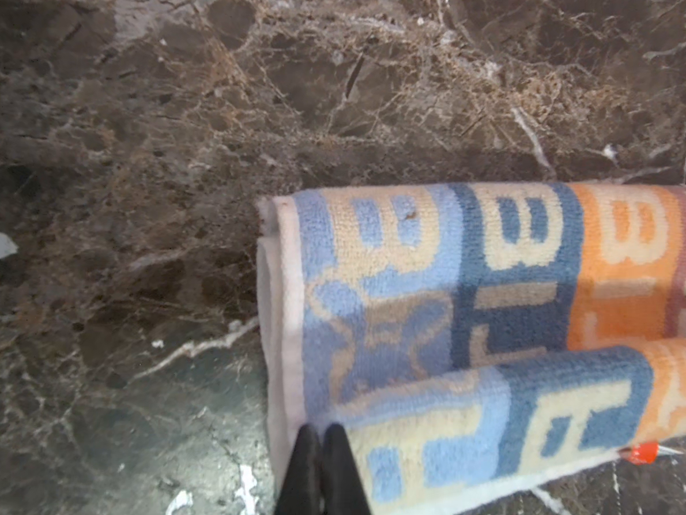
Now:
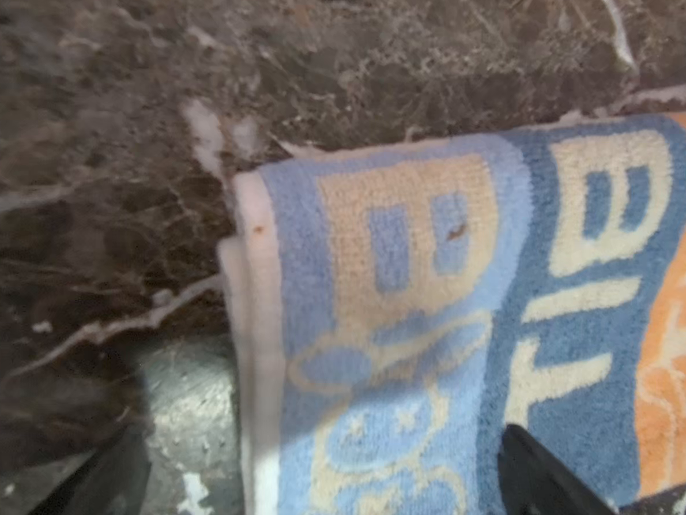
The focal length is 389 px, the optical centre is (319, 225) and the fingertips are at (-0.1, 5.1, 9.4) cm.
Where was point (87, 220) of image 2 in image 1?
[193, 272]
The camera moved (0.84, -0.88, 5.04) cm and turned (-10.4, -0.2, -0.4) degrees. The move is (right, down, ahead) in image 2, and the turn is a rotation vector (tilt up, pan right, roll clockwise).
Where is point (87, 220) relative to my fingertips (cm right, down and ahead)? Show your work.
Same point in image 1: (193, 272)
Lens distortion: small
Corrected for the turn = (193, 272) rotated by (10.4, 0.2, 0.4) degrees = (195, 200)
Shift in x = 195 - 87 = 108 px
Pixels from centre = 195 - 319 = -124 px
Depth = (focal length · move right - pixels from centre · move ahead) / shift = (389 · 0.84 - (-124) · 5.04) / 108 = (326.76 - (-624.96)) / 108 = 951.72 / 108 = 8.8 cm
Right of the camera = (x - centre x) · depth / focal length = (87 - 319) · 8.8 / 389 = -5.2 cm
Down from the camera = (y - centre y) · depth / focal length = (220 - 225) · 8.8 / 389 = -0.1 cm
Offset = (right, down, depth) - fingertips = (-5.2, -0.1, 8.8) - (-0.1, 5.1, 9.4) = (-5.1, -5.2, -0.6) cm
If I closed now, would that point be between the fingertips? no
